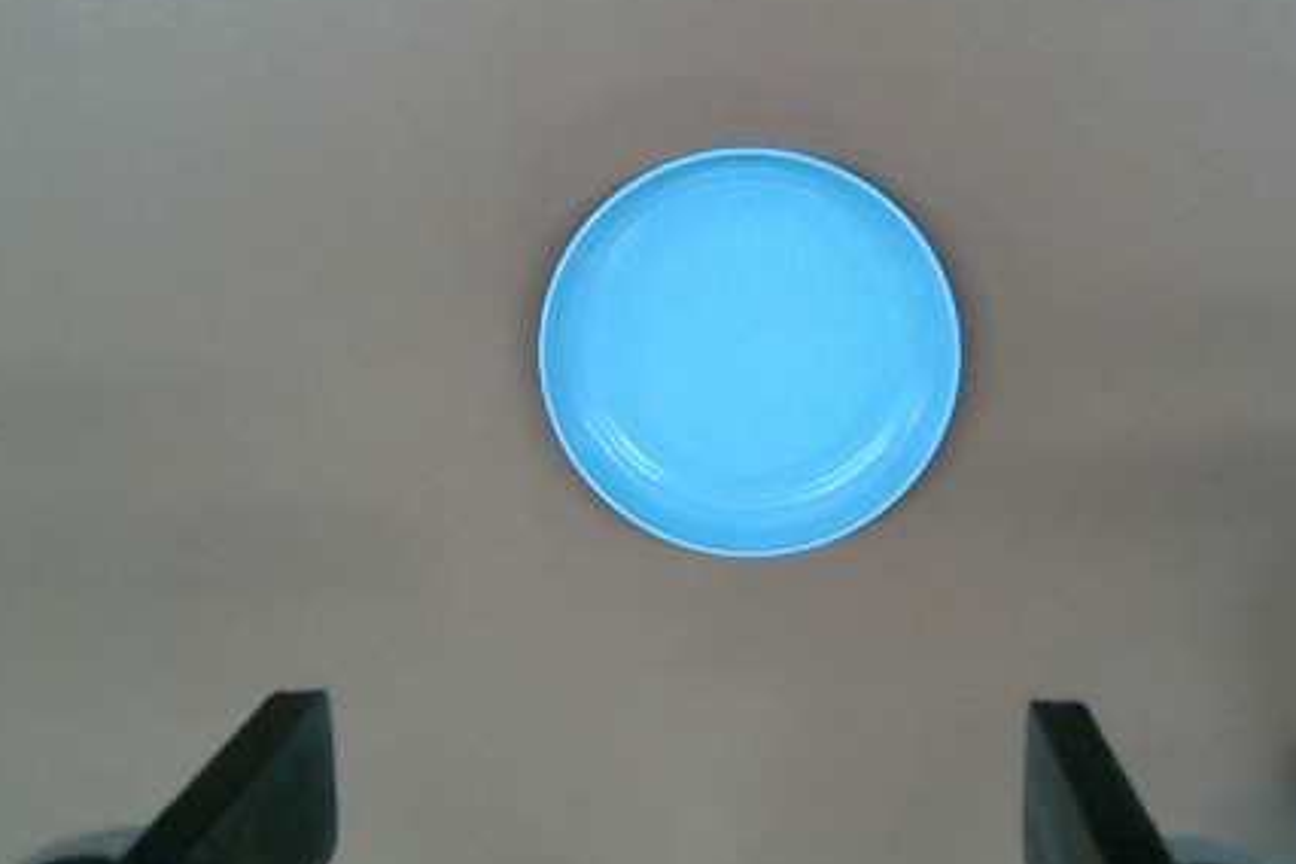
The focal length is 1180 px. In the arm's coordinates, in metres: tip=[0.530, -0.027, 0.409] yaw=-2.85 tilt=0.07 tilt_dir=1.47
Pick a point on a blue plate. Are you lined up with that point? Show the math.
Blue plate: at (746, 348)
Going straight down, the gripper lands at: (759, 273)
Gap right in the picture ~ -0.007 m
Gap up in the picture ~ -0.037 m
Picture right, in the arm's axes = (cos(yaw), sin(yaw)) = (cos(-2.85), sin(-2.85)) = (-0.958, -0.287)
Picture up, in the arm's axes = (-sin(yaw), cos(yaw)) = (0.287, -0.958)
Move = gap right * picture right + gap up * picture up = -0.007 * (-0.958, -0.287) + (-0.037) * (0.287, -0.958) = (-0.004, 0.037) m
New position = tip + move = (0.530, -0.027) + (-0.004, 0.037) = (0.526, 0.010) m
Length of the move = sqrt((-0.004)**2 + 0.037**2) = 0.037 m
Lined up (within 0.02 m)? 0.037 >= 0.02, so no
